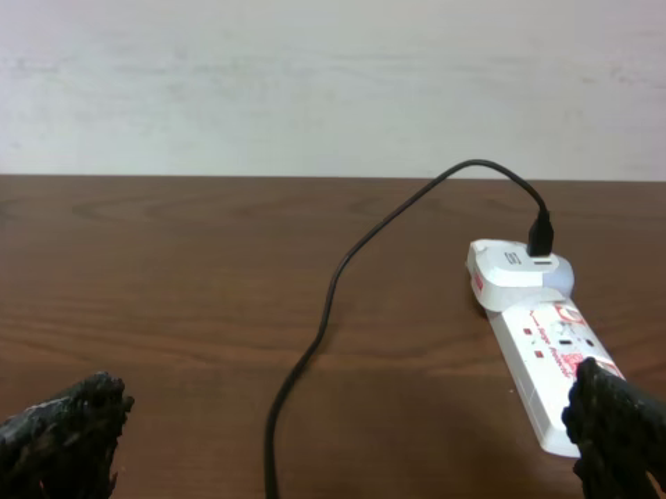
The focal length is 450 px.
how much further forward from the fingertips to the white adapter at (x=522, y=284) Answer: 20.3cm more.
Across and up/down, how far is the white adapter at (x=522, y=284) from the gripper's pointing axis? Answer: Go 12.9cm right and 8.2cm down.
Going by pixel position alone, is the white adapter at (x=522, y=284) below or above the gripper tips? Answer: In the picture, the white adapter at (x=522, y=284) is above the gripper tips.
